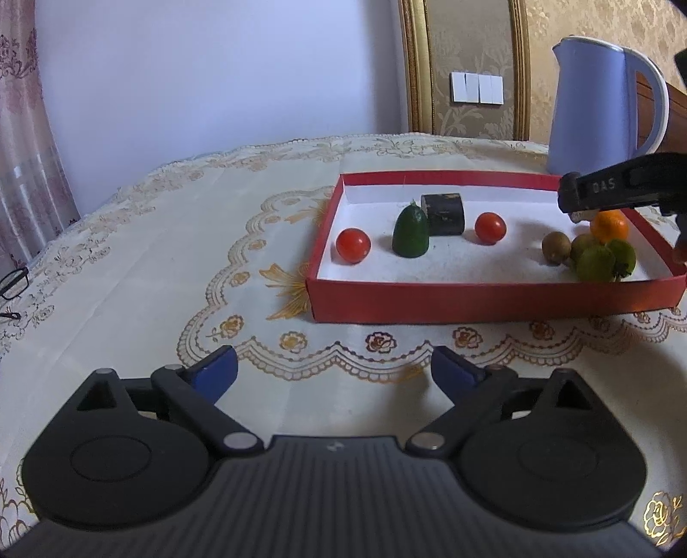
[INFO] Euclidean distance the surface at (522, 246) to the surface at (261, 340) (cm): 22.3
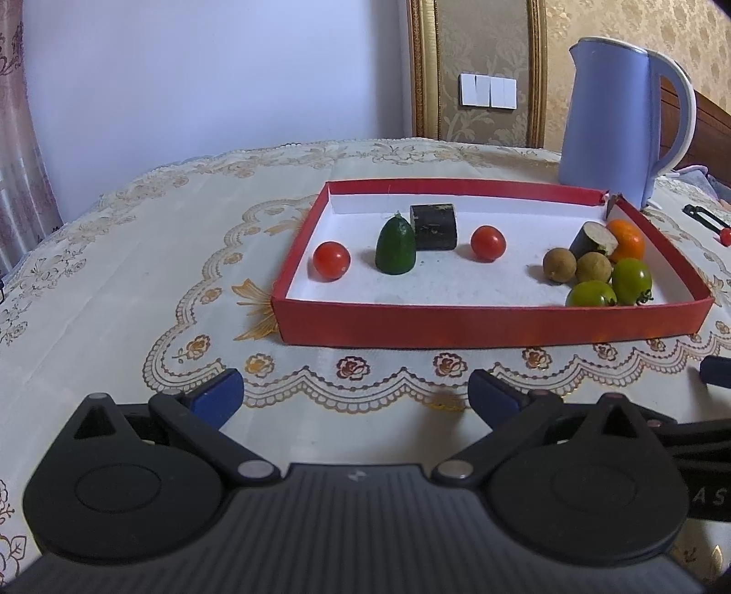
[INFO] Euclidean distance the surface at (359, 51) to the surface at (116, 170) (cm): 81.1
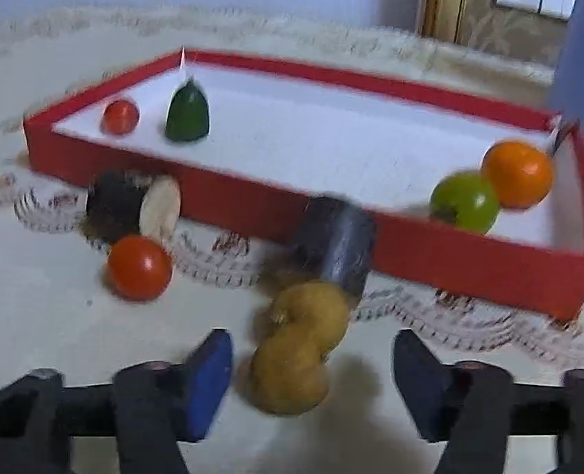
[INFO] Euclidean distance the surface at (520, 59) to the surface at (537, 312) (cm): 82.3
